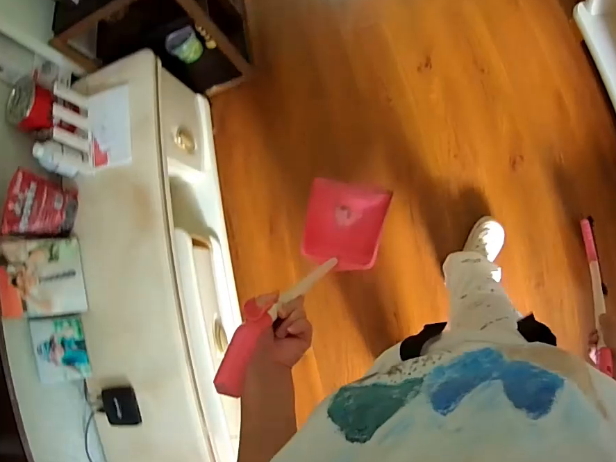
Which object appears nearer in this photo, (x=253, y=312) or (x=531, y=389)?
(x=531, y=389)

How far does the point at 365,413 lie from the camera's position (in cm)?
29.3

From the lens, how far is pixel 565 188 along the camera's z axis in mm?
1203

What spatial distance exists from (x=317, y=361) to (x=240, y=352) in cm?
93.7

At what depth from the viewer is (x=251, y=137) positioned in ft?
4.855

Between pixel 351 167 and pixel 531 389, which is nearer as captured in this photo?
pixel 531 389

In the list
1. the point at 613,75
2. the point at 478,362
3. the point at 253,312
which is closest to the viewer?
the point at 478,362

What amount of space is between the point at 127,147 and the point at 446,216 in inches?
37.30

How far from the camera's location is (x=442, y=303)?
1.214 metres

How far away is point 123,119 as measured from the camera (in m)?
1.031

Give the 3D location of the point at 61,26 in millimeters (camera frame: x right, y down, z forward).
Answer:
(-700, -560, 950)

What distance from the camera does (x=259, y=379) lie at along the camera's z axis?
47.3cm

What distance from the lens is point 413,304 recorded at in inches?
48.91

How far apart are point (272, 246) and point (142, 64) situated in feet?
2.304

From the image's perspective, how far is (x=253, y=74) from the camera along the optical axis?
4.974ft

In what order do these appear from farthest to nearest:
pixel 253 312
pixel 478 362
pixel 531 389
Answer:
pixel 253 312
pixel 478 362
pixel 531 389

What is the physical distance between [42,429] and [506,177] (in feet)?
4.905

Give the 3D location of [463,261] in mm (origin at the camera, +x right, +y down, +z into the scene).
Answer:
(414, 84, 1092)

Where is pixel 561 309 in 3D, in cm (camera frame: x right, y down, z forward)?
(76.9, 24.6, 112.7)

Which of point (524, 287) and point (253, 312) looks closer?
point (253, 312)

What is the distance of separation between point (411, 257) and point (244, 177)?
24.69 inches

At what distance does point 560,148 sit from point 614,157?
0.208 m

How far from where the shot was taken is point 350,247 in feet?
3.815
